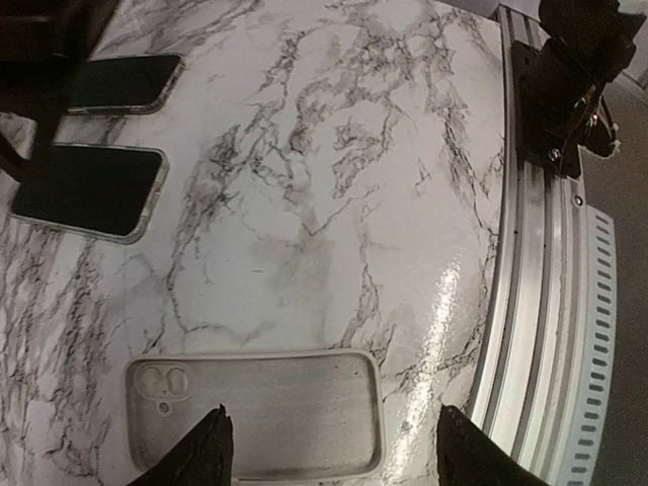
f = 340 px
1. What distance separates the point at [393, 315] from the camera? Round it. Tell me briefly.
Roughly 20 cm.
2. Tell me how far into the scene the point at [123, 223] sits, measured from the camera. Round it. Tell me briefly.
Around 20 cm.
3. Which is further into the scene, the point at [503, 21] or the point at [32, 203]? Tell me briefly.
Farther: the point at [503, 21]
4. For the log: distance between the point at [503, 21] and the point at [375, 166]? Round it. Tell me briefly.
Close to 35 cm.
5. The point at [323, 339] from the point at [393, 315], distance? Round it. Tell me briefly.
About 4 cm apart.
